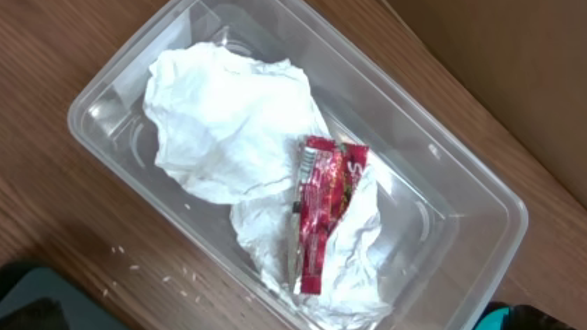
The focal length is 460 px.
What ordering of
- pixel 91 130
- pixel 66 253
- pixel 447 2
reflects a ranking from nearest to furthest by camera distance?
pixel 91 130
pixel 66 253
pixel 447 2

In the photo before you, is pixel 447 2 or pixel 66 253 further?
pixel 447 2

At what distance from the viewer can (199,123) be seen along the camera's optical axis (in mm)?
394

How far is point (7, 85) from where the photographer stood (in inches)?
15.01

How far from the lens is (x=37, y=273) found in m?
0.361

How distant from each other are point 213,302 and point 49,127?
0.675 ft

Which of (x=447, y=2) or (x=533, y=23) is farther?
(x=447, y=2)

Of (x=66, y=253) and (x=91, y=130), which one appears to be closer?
(x=91, y=130)

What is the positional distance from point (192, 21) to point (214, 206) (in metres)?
0.157

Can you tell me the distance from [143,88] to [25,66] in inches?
4.45

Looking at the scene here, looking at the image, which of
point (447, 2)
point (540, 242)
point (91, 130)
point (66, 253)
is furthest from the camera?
point (540, 242)

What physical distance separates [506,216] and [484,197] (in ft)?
0.076

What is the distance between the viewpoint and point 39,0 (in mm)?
398

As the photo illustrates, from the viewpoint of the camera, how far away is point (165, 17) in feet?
1.041

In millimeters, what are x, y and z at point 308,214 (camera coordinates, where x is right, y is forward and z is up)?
(12, 385, -42)

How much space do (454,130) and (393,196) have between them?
0.339 ft

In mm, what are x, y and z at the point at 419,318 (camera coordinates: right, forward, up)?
(115, 415, -139)

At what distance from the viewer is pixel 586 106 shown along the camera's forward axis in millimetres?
402

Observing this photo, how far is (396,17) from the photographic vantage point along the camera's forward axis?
485 mm

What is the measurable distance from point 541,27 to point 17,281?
1.560 ft

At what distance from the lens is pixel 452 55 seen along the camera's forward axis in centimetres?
47.4

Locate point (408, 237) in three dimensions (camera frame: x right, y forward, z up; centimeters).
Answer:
(11.2, 44.3, -7.0)

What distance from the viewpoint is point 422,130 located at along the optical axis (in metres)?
0.367
